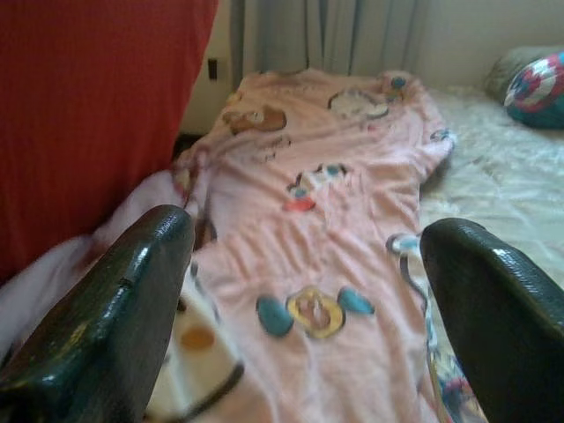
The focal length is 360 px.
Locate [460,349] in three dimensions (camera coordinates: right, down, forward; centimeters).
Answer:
(4.2, 3.2, 8.3)

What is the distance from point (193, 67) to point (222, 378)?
46.6 cm

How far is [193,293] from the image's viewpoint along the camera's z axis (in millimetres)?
330

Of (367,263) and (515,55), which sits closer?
(367,263)

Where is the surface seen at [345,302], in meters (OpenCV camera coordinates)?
(0.074, 0.107, 0.429)

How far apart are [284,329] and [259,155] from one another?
440 millimetres

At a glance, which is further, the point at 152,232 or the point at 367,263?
the point at 367,263

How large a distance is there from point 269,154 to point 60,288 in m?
0.466

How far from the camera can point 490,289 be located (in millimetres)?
71

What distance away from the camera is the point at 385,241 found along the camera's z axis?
510mm

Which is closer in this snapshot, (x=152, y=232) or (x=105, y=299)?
(x=105, y=299)

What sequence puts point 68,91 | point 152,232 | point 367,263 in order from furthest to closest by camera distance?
point 367,263 → point 68,91 → point 152,232

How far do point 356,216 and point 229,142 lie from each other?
367mm

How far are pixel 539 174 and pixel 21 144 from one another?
0.960 metres

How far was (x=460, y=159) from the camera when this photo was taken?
0.841 m

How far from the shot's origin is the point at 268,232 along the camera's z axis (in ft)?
1.612

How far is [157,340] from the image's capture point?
0.078 meters

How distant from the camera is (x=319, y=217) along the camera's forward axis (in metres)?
0.536

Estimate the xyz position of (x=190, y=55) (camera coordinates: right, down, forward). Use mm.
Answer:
(-143, -244, 538)

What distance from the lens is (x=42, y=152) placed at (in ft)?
1.110

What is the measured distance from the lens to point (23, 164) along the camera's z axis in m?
0.322

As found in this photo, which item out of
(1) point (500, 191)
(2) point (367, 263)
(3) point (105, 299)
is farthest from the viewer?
(1) point (500, 191)

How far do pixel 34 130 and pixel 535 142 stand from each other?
1.110m
